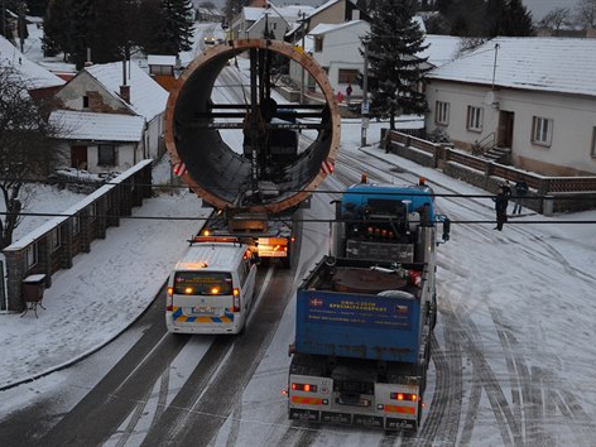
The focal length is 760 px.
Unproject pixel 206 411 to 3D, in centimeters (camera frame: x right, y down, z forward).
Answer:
(-162, 332, 1351)

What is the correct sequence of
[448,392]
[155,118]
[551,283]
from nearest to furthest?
[448,392] → [551,283] → [155,118]

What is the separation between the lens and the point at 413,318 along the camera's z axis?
39.3ft

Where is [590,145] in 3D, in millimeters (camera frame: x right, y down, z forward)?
(12504, -3324, 31856)

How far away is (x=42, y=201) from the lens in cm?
3267

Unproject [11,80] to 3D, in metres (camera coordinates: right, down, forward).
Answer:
(-12.15, -6.10, 32.82)

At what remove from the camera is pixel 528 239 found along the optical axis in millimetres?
25735

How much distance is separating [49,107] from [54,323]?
56.2 feet

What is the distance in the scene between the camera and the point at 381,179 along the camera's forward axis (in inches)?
1392

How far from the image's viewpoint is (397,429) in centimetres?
1258

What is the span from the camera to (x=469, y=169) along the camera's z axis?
3451 cm

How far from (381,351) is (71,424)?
5412mm

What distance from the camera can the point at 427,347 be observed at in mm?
13779

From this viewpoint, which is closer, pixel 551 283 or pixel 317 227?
pixel 551 283

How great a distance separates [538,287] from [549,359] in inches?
203

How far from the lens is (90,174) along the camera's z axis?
3666 cm

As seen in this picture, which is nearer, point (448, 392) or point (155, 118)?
point (448, 392)

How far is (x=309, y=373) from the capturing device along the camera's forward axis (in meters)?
12.5

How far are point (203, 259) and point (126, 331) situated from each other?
102 inches

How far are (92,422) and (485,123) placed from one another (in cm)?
3112

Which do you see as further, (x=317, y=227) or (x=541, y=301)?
(x=317, y=227)

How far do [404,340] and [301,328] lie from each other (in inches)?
67.2

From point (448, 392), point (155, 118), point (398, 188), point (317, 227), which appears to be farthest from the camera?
point (155, 118)
